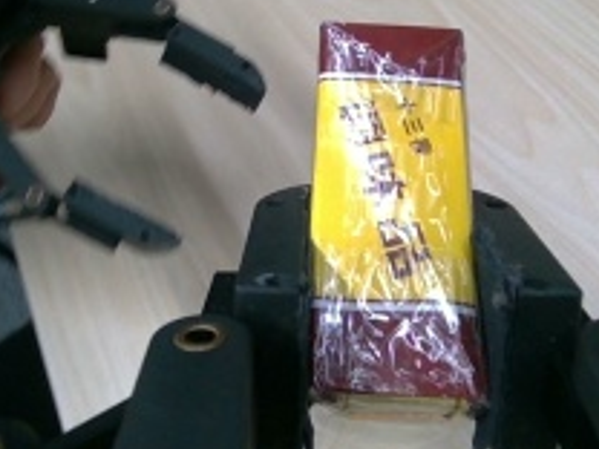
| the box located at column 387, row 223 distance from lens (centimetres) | 8.9 |
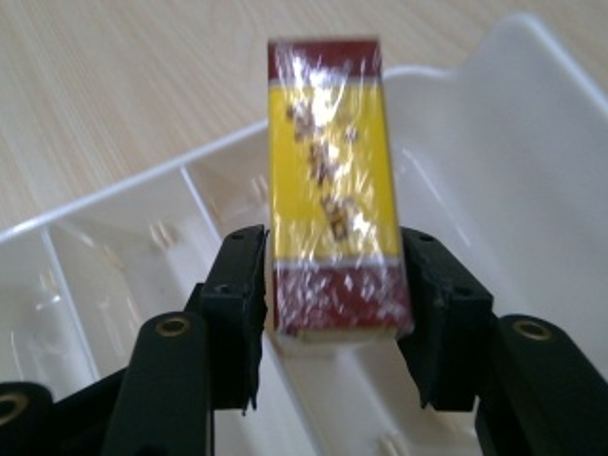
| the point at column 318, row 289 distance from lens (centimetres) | 8.7 |
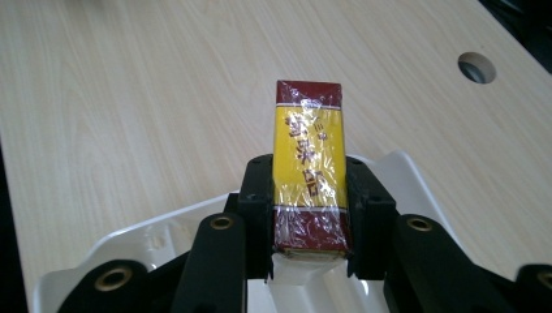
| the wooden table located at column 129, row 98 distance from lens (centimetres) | 29.6 |
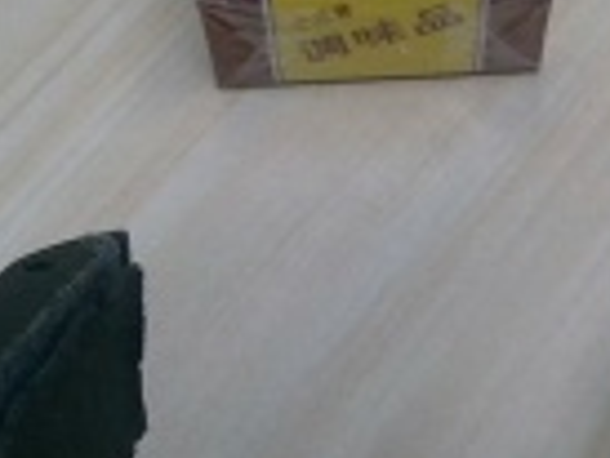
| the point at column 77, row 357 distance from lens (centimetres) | 8.3 |
